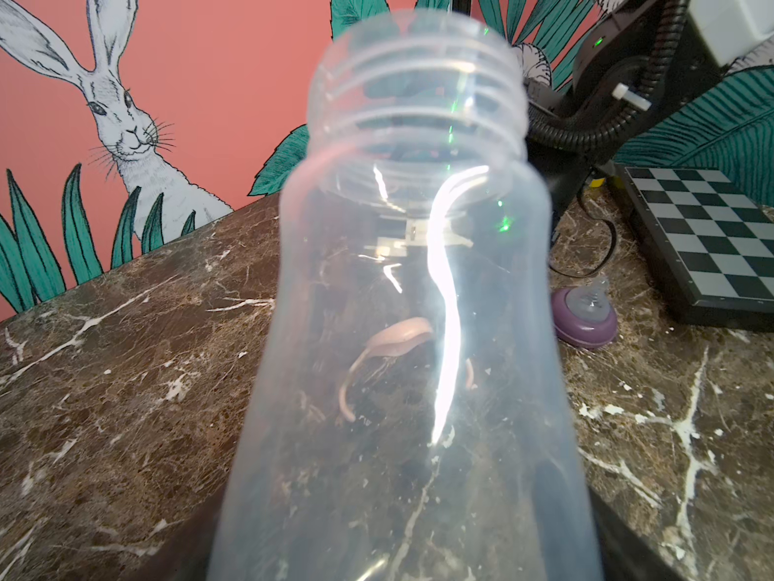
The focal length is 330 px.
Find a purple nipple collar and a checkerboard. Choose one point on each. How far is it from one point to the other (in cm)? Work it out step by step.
Purple nipple collar: at (584, 320), depth ≈ 32.2 cm
Checkerboard: at (729, 246), depth ≈ 37.7 cm
Difference in the image plane ≈ 21.0 cm
Depth difference = 37.7 − 32.2 = 5.5 cm
Straight-line distance = √(difference in the image plane² + depth difference²) = √(21.0² + 5.5²) = 21.7 cm
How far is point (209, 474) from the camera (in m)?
0.269
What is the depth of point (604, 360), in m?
0.321
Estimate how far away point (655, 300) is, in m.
0.369
